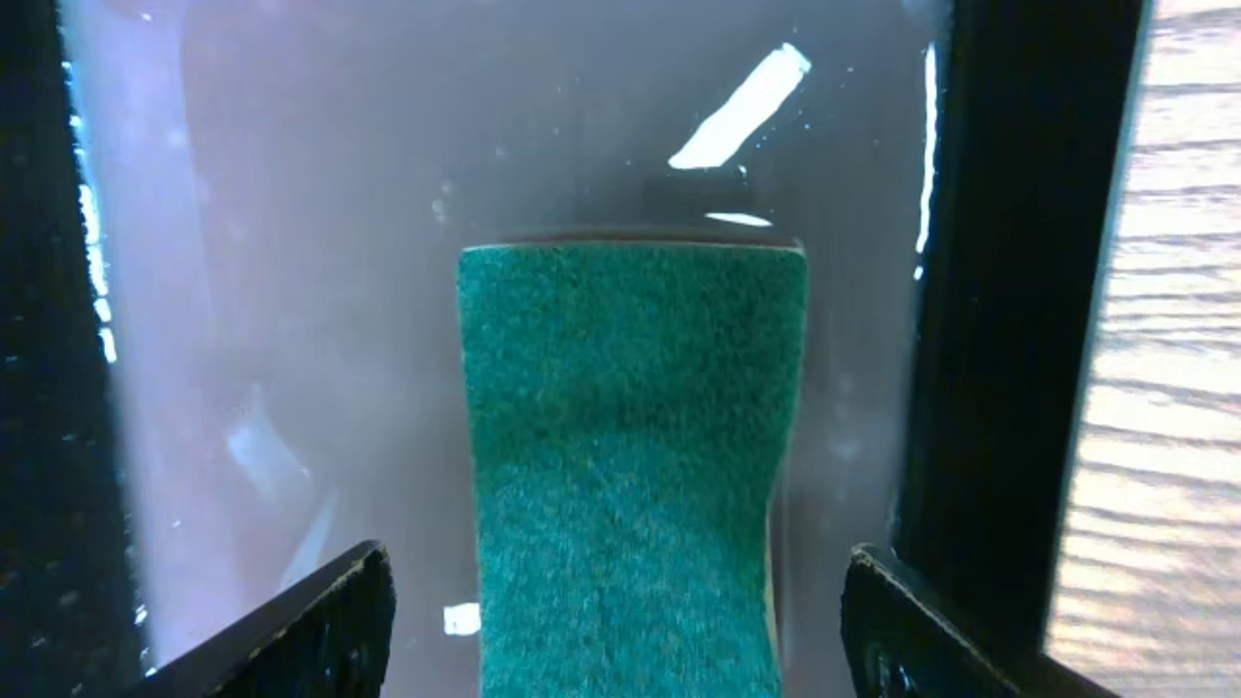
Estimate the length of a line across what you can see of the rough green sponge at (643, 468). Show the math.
Physical span ≈ 5.3 cm
Opposite edges: (475, 470), (775, 468)
Span in the image = √((775 − 475)² + (470 − 468)²) = 300 px
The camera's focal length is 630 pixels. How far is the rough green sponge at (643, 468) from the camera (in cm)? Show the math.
Depth = focal length × physical span ÷ span in the image = 630 × 5.3 ÷ 300 = 11.1 cm
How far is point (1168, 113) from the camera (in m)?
0.114
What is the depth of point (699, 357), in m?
0.104
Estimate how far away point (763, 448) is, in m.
0.107
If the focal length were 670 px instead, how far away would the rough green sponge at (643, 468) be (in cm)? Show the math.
Depth = focal length × physical span ÷ span in the image = 670 × 5.3 ÷ 300 = 11.8 cm
